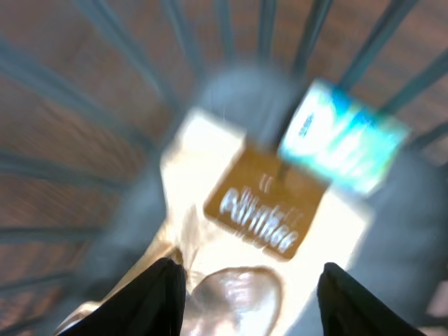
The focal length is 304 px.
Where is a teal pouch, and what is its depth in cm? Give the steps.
Position in the image: (345, 140)
Opposite edges: (322, 176), (362, 104)
Size in the image = sqrt((362 - 322)^2 + (176 - 104)^2) = 82 px
True size ≈ 6.1 cm
Depth = focal length * true size / size in the image = 304 * 6.1 / 82 = 22.6 cm
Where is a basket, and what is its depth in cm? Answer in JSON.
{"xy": [387, 38], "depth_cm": 15.5}
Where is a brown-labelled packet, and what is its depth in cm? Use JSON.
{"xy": [266, 219], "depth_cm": 21.6}
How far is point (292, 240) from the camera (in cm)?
21.9
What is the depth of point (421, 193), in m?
0.237
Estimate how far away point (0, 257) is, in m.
0.152
